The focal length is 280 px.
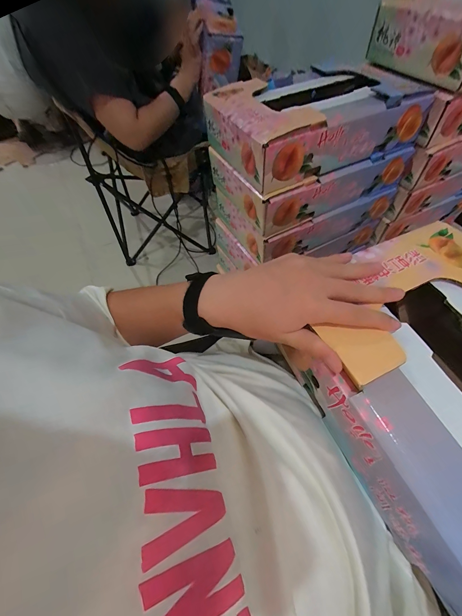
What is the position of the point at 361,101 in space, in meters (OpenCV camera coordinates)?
(0.259, -0.410, 0.554)

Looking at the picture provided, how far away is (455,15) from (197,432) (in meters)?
0.863

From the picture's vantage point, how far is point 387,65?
661 millimetres

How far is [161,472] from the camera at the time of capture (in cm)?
16.8

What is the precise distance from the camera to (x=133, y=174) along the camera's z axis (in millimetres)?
1069

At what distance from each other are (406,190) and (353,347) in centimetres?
67.2

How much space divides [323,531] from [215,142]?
2.326 ft

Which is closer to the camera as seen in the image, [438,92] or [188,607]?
[188,607]

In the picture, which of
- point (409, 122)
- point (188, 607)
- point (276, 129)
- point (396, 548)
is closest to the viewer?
point (188, 607)

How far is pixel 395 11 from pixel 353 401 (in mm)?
852

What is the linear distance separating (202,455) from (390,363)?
17.6 cm

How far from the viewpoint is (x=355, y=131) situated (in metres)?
0.542

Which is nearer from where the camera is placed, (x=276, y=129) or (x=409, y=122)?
(x=276, y=129)

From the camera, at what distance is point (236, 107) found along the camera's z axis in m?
0.545

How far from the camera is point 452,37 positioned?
536 mm

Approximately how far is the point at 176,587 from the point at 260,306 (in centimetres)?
20.4

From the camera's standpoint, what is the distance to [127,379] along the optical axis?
0.198 metres

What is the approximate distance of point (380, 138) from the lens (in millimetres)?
587

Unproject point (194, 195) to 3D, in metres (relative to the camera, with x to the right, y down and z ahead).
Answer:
(-0.191, -0.583, 1.445)

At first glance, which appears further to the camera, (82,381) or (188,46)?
(188,46)

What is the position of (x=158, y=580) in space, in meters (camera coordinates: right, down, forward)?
(-0.037, 0.140, 0.143)

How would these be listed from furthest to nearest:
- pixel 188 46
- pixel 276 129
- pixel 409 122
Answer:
pixel 188 46 → pixel 409 122 → pixel 276 129

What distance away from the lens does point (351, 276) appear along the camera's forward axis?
301mm
